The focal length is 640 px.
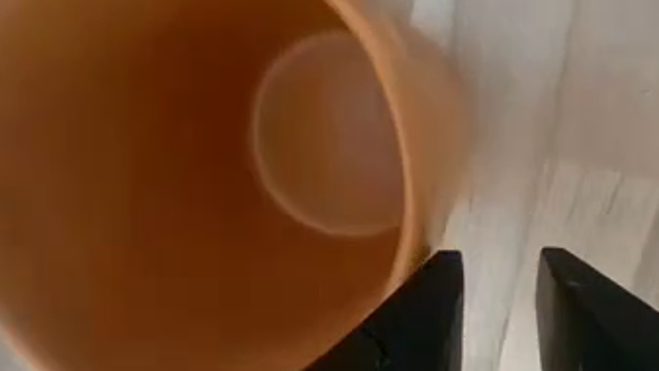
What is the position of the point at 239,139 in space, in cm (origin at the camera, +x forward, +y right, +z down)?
(18.8, -2.5, -1.3)

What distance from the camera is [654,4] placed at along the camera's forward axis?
15.8 cm

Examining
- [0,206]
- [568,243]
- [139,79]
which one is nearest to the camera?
[0,206]

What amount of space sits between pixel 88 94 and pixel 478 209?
0.348 ft

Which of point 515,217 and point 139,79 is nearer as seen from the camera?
point 139,79

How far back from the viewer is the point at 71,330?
0.13m

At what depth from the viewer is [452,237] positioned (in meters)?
0.19

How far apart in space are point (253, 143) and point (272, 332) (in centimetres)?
6.3

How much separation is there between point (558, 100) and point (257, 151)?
3.50 inches

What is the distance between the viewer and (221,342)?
5.66 inches

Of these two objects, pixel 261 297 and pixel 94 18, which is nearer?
pixel 94 18

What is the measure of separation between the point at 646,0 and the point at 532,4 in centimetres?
3.1

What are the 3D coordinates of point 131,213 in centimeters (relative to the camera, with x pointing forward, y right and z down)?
(15.2, -4.3, 0.6)

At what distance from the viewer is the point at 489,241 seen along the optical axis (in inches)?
7.27

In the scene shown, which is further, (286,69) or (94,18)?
(286,69)

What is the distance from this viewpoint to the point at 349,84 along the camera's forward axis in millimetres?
183

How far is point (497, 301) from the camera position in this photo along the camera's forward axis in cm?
18.7

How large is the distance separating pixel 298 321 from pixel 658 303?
0.334 ft

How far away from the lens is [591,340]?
72mm

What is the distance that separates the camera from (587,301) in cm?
7.7

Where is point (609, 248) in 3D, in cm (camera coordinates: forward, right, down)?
(17.3, 8.1, 1.9)

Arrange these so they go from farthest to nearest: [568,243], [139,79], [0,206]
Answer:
[568,243]
[139,79]
[0,206]
